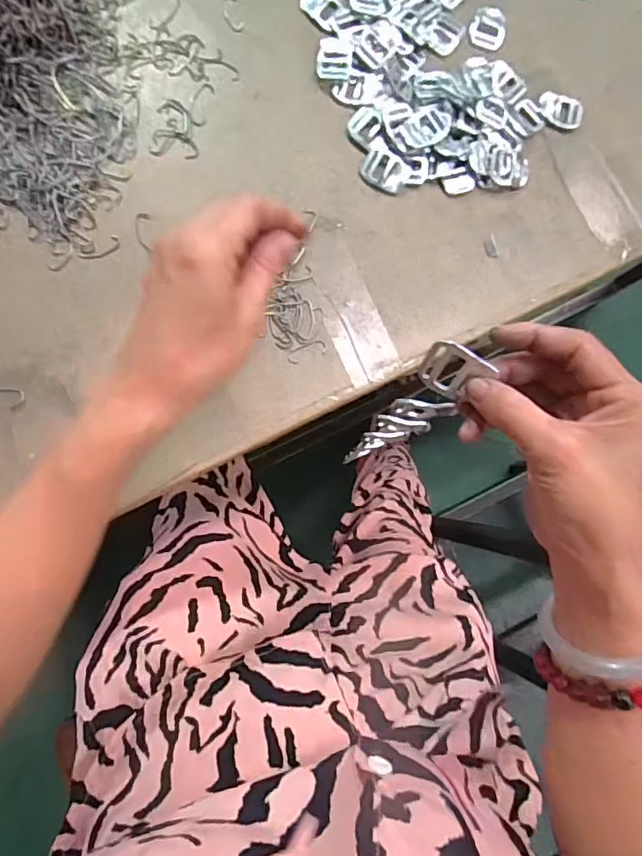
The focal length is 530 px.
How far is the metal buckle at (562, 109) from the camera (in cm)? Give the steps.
Opposite edges: (538, 109), (583, 109)
True size ~ 4.0 cm
Apparent size = 583 - 538 = 45 px
Depth = focal length * true size / apparent size = 530 * 4.0 / 45 = 47.1 cm
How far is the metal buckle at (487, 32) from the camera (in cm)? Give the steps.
Opposite edges: (487, 7), (487, 51)
True size ~ 4.0 cm
Apparent size = 51 - 7 = 44 px
Depth = focal length * true size / apparent size = 530 * 4.0 / 44 = 48.2 cm
